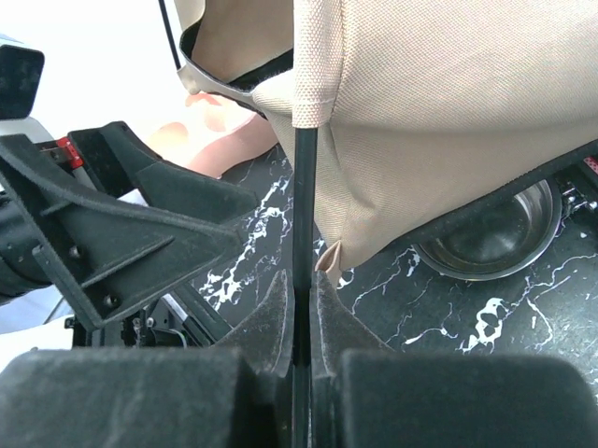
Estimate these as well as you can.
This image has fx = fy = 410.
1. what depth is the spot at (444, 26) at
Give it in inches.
5
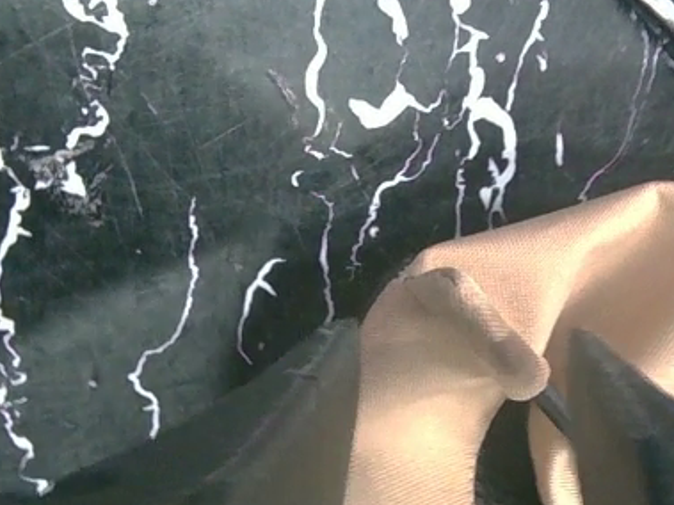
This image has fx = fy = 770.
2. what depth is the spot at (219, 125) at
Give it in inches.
6
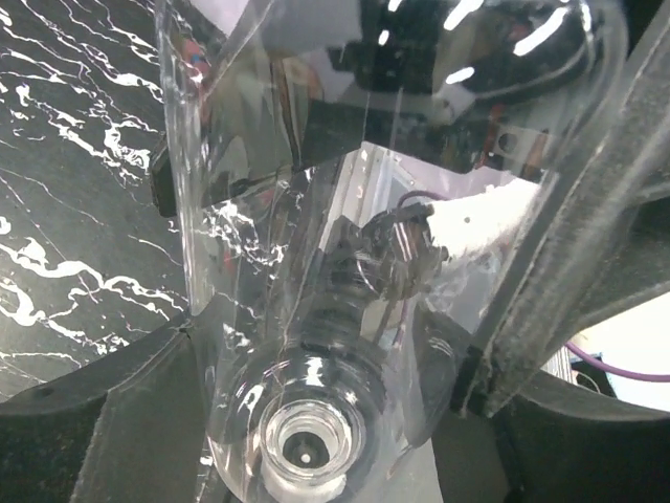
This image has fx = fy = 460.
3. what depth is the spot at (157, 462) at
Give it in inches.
3
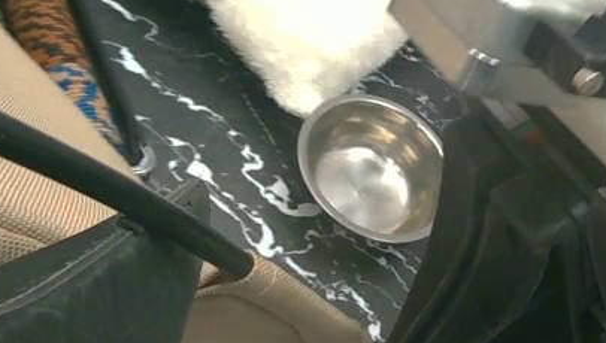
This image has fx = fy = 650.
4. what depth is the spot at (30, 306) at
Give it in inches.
3
